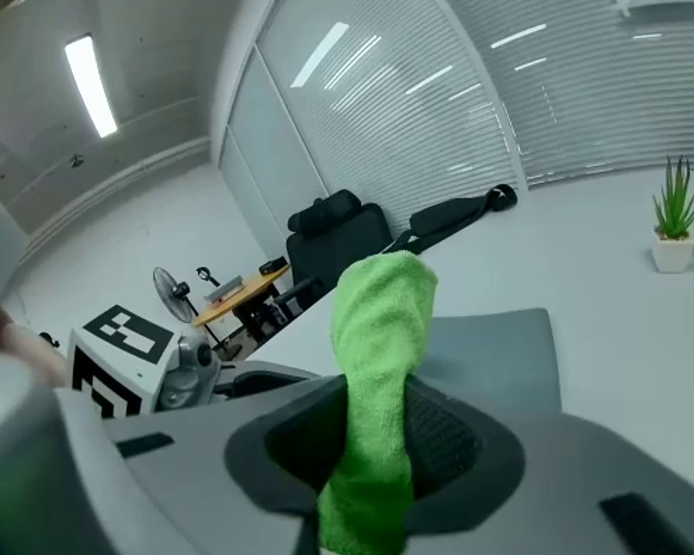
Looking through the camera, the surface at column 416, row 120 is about 70.5 cm away.
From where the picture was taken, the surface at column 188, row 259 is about 273.8 cm away.
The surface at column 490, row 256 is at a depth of 33.7 cm.
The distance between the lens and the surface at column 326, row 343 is 36.8 cm.
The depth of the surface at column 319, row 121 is 105.4 cm.
